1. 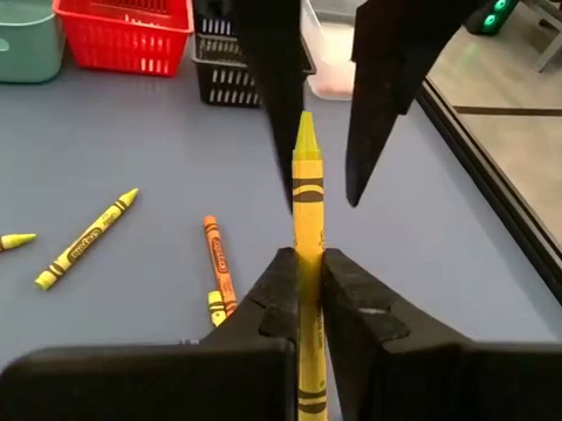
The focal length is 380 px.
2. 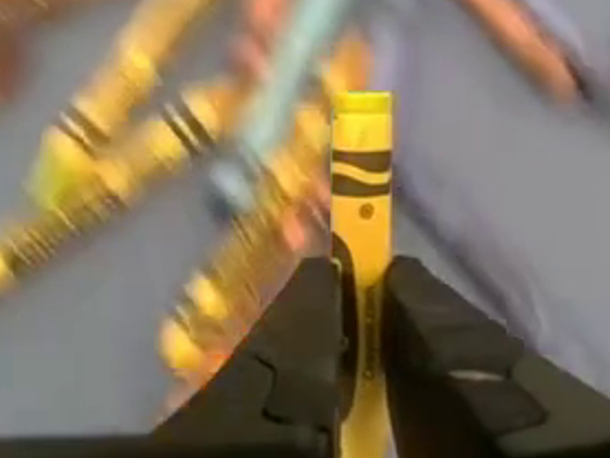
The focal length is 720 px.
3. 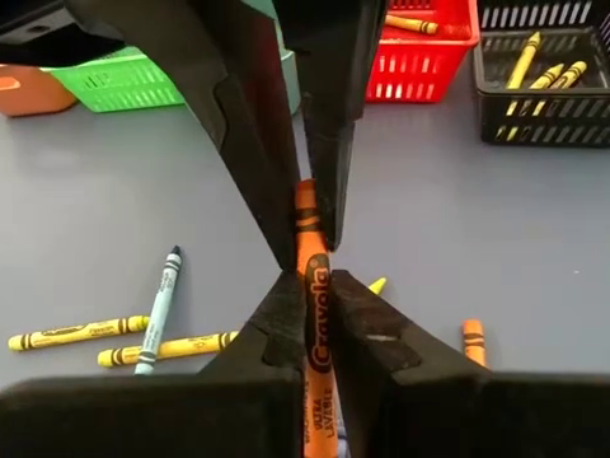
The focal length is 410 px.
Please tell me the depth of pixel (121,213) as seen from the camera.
28.6 centimetres

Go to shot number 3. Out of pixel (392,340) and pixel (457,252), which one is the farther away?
pixel (457,252)

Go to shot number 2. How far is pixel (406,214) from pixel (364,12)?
5.4 centimetres

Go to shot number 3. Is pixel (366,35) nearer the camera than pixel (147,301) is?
yep

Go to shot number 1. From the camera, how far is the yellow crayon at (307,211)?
10.3 centimetres

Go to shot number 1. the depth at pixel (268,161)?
33.5 centimetres

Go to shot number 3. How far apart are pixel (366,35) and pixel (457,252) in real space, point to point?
17.4 centimetres

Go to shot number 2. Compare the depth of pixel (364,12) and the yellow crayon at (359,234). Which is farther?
pixel (364,12)

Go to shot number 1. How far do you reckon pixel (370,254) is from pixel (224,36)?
30.9 centimetres

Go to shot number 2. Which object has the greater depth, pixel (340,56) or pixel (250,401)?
pixel (340,56)

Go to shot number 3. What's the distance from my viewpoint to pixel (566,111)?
23.9 centimetres

